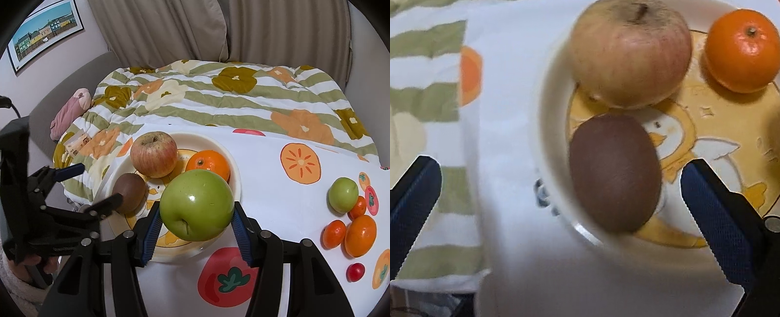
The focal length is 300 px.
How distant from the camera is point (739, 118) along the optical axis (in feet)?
0.631

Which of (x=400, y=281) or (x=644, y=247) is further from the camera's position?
(x=400, y=281)

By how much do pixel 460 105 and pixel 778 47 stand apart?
0.228 meters

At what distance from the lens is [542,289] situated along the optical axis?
6.48 inches

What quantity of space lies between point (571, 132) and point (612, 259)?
0.084 meters

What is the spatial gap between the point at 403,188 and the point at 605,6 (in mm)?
139

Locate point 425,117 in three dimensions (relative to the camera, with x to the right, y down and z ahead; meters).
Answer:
(-0.251, -0.054, 0.431)

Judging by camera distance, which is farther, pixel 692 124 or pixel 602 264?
pixel 692 124

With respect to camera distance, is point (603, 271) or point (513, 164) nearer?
point (603, 271)

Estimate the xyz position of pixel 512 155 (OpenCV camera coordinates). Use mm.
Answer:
(-46, -1, 193)

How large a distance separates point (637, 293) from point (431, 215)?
1.178 feet

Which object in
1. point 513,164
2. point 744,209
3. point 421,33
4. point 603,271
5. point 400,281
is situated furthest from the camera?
point 421,33

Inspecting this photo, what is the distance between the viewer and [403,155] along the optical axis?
41.5 cm

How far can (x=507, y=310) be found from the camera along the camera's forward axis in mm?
159

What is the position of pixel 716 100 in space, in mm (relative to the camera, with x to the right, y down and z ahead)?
(94, -36, 197)

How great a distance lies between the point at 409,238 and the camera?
0.085 meters

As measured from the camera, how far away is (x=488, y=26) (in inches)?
9.54

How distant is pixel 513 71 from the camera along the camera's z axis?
0.717 ft

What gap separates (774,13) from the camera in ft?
0.762

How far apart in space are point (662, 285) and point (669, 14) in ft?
0.510

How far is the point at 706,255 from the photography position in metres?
0.155

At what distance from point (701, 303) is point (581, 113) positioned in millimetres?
146

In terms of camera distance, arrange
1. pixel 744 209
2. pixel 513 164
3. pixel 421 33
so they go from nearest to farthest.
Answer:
pixel 744 209 < pixel 513 164 < pixel 421 33
